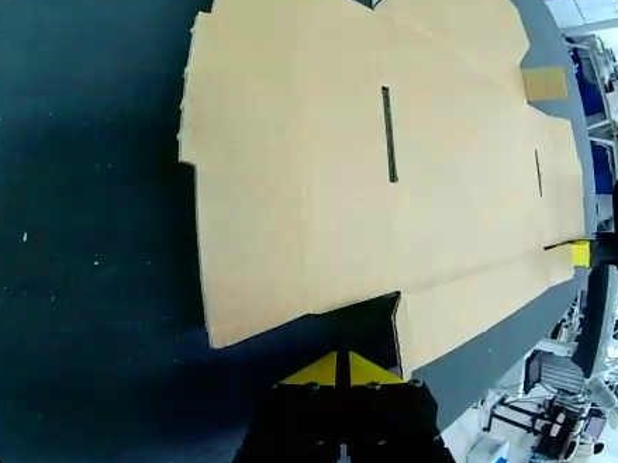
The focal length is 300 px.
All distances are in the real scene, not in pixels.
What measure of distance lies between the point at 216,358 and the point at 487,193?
167mm

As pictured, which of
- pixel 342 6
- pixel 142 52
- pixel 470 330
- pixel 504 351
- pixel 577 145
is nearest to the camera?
pixel 142 52

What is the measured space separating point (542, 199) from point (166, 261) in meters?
0.286

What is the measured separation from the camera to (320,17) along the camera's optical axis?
9.9 cm

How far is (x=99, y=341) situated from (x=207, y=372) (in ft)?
0.121

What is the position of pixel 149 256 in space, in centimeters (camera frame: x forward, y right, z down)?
(7.8, -4.7, 0.7)

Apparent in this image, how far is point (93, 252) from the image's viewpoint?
0.228 ft

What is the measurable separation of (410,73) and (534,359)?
184.7cm

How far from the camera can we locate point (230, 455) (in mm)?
86

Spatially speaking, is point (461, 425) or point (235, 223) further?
point (461, 425)

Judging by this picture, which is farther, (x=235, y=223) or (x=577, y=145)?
(x=577, y=145)

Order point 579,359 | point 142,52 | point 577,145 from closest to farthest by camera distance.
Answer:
1. point 142,52
2. point 577,145
3. point 579,359

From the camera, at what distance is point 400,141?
0.120m

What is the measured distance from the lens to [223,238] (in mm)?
86

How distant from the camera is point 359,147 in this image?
0.359 ft

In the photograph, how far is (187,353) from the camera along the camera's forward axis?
8.2 centimetres

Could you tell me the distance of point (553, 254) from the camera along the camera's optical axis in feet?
0.704

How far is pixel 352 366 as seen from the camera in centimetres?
9.0

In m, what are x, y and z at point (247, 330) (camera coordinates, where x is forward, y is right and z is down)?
(0.090, -0.020, 0.031)

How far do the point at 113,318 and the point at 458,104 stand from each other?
0.186m

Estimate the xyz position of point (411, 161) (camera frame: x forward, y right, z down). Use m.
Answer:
(0.123, 0.045, -0.032)

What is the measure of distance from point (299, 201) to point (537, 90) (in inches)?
10.34

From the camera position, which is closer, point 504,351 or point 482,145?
point 482,145
